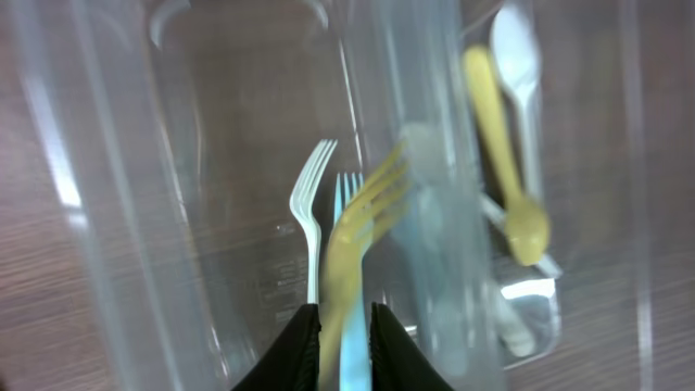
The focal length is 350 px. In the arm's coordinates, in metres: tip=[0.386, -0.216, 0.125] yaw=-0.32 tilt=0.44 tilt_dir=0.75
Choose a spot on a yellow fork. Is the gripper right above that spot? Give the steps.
Yellow fork: pixel (377, 206)
Where the gripper would land: (299, 233)
Gap right in the image ≈ 0.050 m
Gap up in the image ≈ 0.018 m
Image right, in the arm's axes = (cos(yaw), sin(yaw)) = (cos(-0.32), sin(-0.32)) = (0.949, -0.315)
Image up, in the arm's axes = (-sin(yaw), cos(yaw)) = (0.315, 0.949)
Move = gap right * image right + gap up * image up = 0.050 * (0.949, -0.315) + 0.018 * (0.315, 0.949) = (0.053, 0.001) m
Target = tip + move = (0.386, -0.216) + (0.053, 0.001) = (0.439, -0.215) m
Length of the move = sqrt(0.053^2 + 0.001^2) = 0.053 m
Lined up (within 0.02 m)? 0.053 >= 0.02, so no
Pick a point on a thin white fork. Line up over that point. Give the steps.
Thin white fork: pixel (302, 196)
Where the gripper would land: (299, 233)
Gap right in the image ≈ 0.002 m
Gap up in the image ≈ 0.025 m
Image right, in the arm's axes = (cos(yaw), sin(yaw)) = (cos(-0.32), sin(-0.32)) = (0.949, -0.315)
Image up, in the arm's axes = (-sin(yaw), cos(yaw)) = (0.315, 0.949)
Move = gap right * image right + gap up * image up = 0.002 * (0.949, -0.315) + 0.025 * (0.315, 0.949) = (0.010, 0.023) m
Target = tip + move = (0.386, -0.216) + (0.010, 0.023) = (0.396, -0.193) m
Length of the move = sqrt(0.010^2 + 0.023^2) = 0.025 m
Already lined up (within 0.02 m)? 0.025 >= 0.02, so no
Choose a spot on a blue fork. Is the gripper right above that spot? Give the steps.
Blue fork: pixel (355, 369)
Where the gripper would land: (299, 233)
Gap right in the image ≈ 0.036 m
Gap up in the image ≈ -0.088 m
Image right, in the arm's axes = (cos(yaw), sin(yaw)) = (cos(-0.32), sin(-0.32)) = (0.949, -0.315)
Image up, in the arm's axes = (-sin(yaw), cos(yaw)) = (0.315, 0.949)
Move = gap right * image right + gap up * image up = 0.036 * (0.949, -0.315) + (-0.088) * (0.315, 0.949) = (0.006, -0.095) m
Target = tip + move = (0.386, -0.216) + (0.006, -0.095) = (0.392, -0.311) m
Length of the move = sqrt(0.006^2 + (-0.095)^2) = 0.095 m
Lined up (within 0.02 m)? 0.095 >= 0.02, so no
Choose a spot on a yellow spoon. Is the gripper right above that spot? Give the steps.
Yellow spoon: pixel (527, 224)
Where the gripper would land: (299, 233)
Gap right in the image ≈ 0.158 m
Gap up in the image ≈ 0.005 m
Image right, in the arm's axes = (cos(yaw), sin(yaw)) = (cos(-0.32), sin(-0.32)) = (0.949, -0.315)
Image up, in the arm's axes = (-sin(yaw), cos(yaw)) = (0.315, 0.949)
Move = gap right * image right + gap up * image up = 0.158 * (0.949, -0.315) + 0.005 * (0.315, 0.949) = (0.152, -0.045) m
Target = tip + move = (0.386, -0.216) + (0.152, -0.045) = (0.538, -0.261) m
Length of the move = sqrt(0.152^2 + (-0.045)^2) = 0.159 m
Lined up (within 0.02 m)? 0.159 >= 0.02, so no
